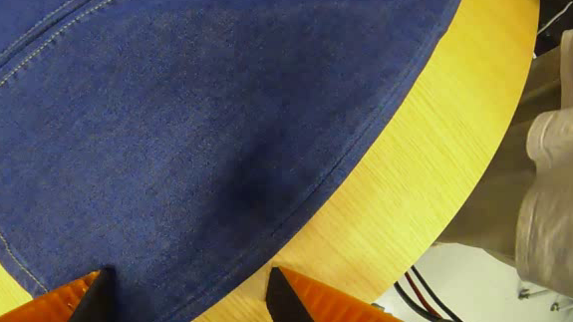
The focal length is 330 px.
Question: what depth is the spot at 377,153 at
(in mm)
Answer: About 163 mm

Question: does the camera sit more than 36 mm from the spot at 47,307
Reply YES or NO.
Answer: YES

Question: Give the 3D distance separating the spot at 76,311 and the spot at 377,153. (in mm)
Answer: About 158 mm

